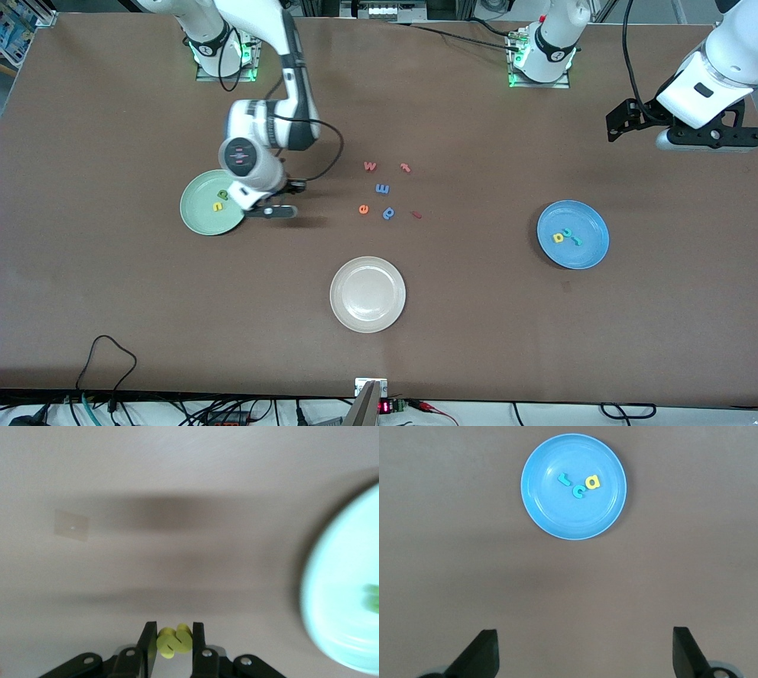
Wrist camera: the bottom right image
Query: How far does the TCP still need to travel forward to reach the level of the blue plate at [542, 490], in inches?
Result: 16.4 in forward.
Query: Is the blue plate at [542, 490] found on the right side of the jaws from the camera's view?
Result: Nope
